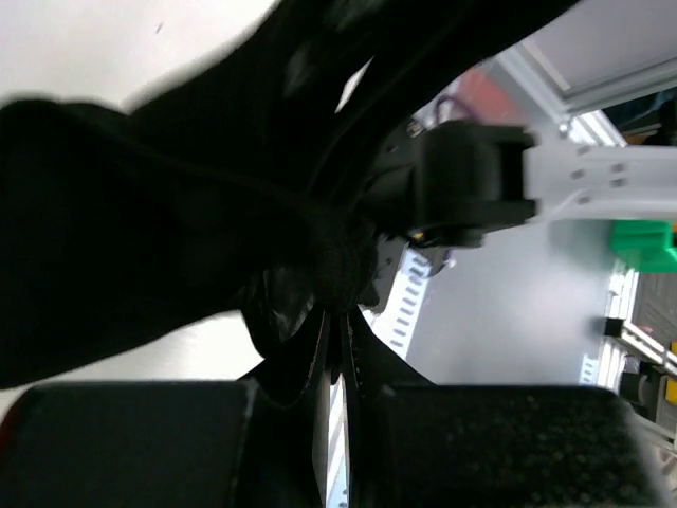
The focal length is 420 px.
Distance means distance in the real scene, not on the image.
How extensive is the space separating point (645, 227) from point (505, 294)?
311 millimetres

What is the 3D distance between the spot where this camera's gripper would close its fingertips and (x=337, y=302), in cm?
1.7

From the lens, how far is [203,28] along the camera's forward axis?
316mm

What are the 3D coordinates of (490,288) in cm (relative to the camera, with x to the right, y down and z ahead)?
(17.7, 3.3, 49.2)

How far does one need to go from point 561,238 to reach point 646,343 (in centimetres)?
29.2

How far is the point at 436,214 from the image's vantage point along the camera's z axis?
289 millimetres

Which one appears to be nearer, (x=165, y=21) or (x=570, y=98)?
(x=165, y=21)

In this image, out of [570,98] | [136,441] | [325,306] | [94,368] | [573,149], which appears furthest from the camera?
[570,98]

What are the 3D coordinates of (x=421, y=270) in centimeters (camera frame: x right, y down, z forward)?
(8.3, 1.0, 43.2)

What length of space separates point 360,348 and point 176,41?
0.304 m

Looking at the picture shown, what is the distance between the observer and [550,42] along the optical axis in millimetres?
528

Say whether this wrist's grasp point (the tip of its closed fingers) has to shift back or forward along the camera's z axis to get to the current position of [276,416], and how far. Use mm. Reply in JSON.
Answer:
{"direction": "back", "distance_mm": 107}

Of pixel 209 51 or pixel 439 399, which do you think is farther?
pixel 209 51

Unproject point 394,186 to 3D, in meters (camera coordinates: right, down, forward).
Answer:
(0.044, -0.062, 0.348)

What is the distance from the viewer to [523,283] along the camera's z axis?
529 mm

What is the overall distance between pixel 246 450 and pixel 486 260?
49.1 cm

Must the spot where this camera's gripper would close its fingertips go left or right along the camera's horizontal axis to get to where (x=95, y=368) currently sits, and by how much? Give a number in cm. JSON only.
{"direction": "left", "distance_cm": 15.6}

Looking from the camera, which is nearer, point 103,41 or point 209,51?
point 103,41

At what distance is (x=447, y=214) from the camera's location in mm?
282

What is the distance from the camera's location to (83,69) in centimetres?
27.1

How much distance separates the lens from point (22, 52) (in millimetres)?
254

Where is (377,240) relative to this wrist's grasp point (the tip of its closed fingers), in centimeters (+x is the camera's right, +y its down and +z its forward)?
(3.5, -3.6, 24.1)

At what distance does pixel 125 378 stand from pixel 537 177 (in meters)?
0.312

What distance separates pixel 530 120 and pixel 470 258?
22.7 cm

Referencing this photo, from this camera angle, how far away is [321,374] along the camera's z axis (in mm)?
82

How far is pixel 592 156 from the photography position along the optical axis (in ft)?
0.936

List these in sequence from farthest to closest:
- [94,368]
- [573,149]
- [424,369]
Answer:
[424,369]
[573,149]
[94,368]
